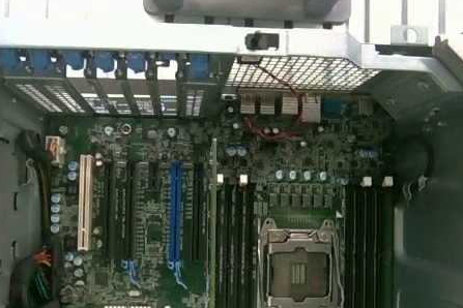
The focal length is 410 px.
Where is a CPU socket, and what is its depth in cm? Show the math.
Pixel: (298, 286)
Edges: (258, 273), (339, 273)
Size in the image = 339 − 258 = 81 px
Real size ≈ 7.6 cm
Distance from the camera = focal length × real size ÷ size in the image = 410 × 7.6 ÷ 81 = 38.5 cm
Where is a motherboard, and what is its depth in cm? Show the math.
Pixel: (238, 223)
Edges: (64, 247), (390, 250)
Size in the image = √((390 − 64)² + (250 − 247)²) = 326 px
Real size ≈ 30.5 cm
Distance from the camera = focal length × real size ÷ size in the image = 410 × 30.5 ÷ 326 = 38.4 cm
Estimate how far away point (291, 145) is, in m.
0.385
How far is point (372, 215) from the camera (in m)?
0.383
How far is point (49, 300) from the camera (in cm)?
34.3
